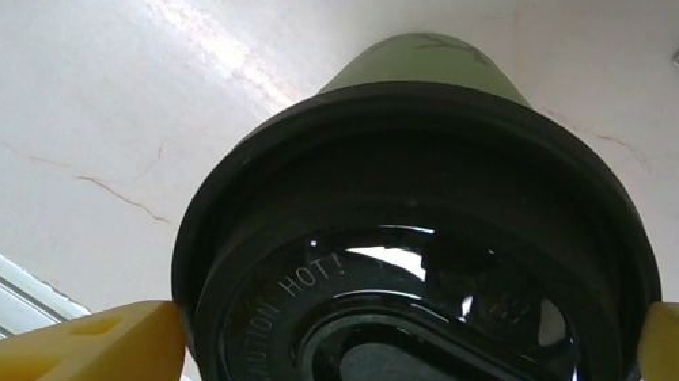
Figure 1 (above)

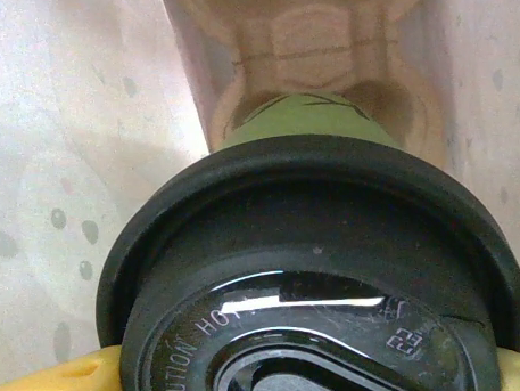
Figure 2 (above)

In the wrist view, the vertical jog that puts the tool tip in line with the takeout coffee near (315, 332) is 0.024 m up.
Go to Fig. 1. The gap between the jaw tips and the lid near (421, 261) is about 0.022 m.
